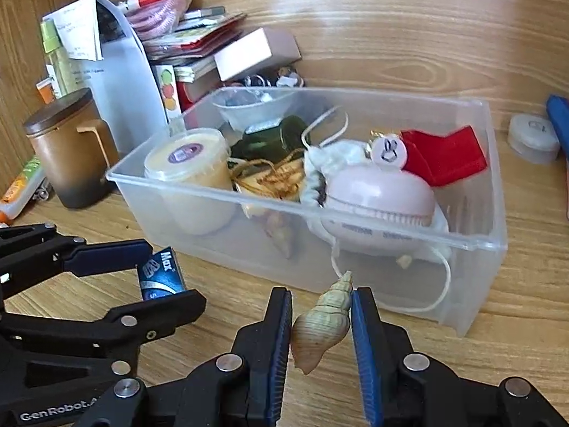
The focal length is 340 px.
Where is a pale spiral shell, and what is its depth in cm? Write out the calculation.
Location: (320, 322)
Edges: (310, 308), (343, 339)
Span in the image = √((343 - 310)² + (339 - 308)²) = 45 px
Physical span ≈ 1.6 cm
Distance from the camera = focal length · physical span / span in the image = 340 · 1.6 / 45 = 12.1 cm
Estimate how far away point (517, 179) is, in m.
0.283
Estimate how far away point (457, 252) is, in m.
0.138
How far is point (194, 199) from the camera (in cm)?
18.6
